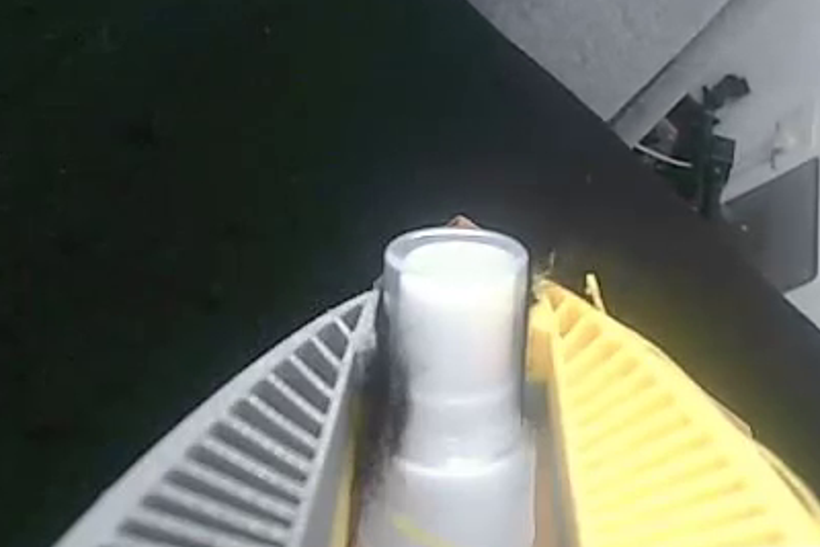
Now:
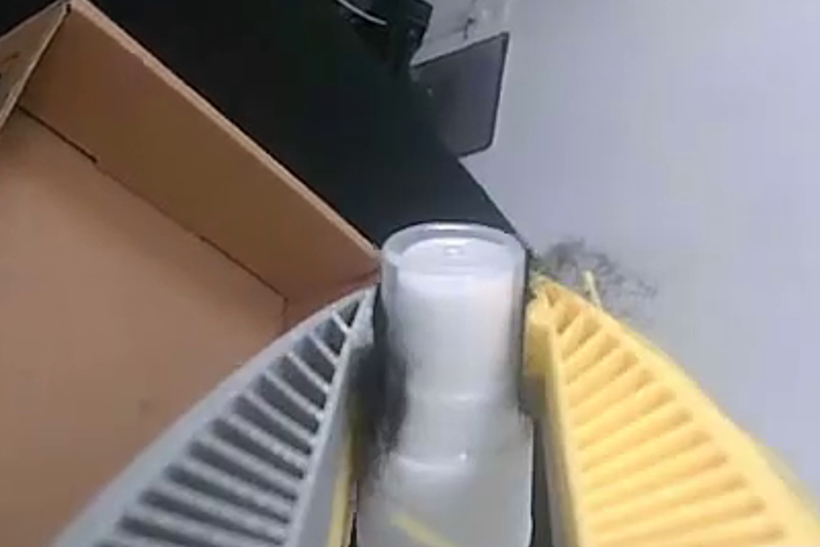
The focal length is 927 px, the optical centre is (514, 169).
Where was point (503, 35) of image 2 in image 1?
[813, 161]
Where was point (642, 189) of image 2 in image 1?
out of view
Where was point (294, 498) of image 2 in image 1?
on the gripper
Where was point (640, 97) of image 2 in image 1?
out of view
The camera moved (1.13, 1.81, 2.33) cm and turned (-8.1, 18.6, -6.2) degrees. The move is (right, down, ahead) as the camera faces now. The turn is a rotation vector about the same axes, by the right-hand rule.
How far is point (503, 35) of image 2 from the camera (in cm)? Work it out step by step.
Same point in image 1: (813, 161)
Lens distortion: small
Without the rotation = (813, 161) rotated by (8.1, -18.6, 6.2) degrees = (510, 47)
Parallax in y = 47 − 35 = 12 px
Pixels from centre = 47 − 169 = -122 px
Depth = (focal length × move down − pixels from centre × move ahead) ÷ parallax = (927 × 1.81 − (-122) × 2.33) ÷ 12 = (1677.87 − (-284.26)) ÷ 12 = 1962.13 ÷ 12 = 163.5 cm
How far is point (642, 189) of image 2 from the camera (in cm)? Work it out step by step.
Same point in image 1: out of view, so can't triangulate
Estimated depth ≈ 117.0 cm
